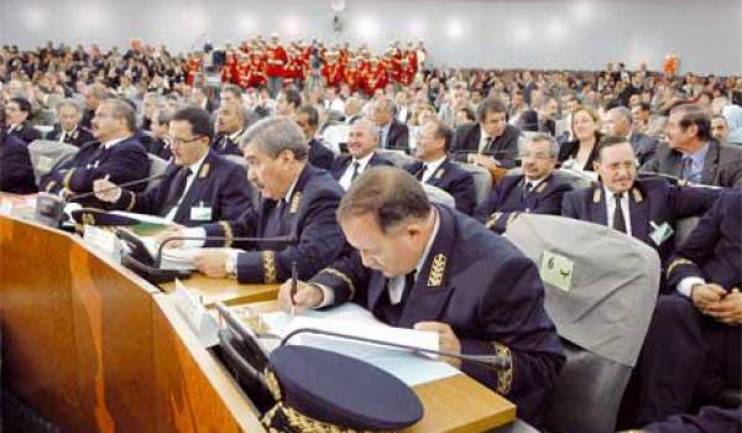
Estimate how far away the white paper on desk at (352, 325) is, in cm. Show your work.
Edge pixels: (259, 318), (458, 370)
True size ≈ 40.1 cm
Apparent size = √((458 − 259)² + (370 − 318)²) = 206 px
Focal length ≈ 670 px
Distance from the camera = focal length × true size / apparent size = 670 × 40.1 / 206 = 130.4 cm
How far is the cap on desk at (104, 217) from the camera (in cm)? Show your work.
Edge pixels: (70, 213), (139, 222)
True size ≈ 27.8 cm
Apparent size = √((139 − 70)² + (222 − 213)²) = 70 px
Distance from the camera = focal length × true size / apparent size = 670 × 27.8 / 70 = 266.1 cm
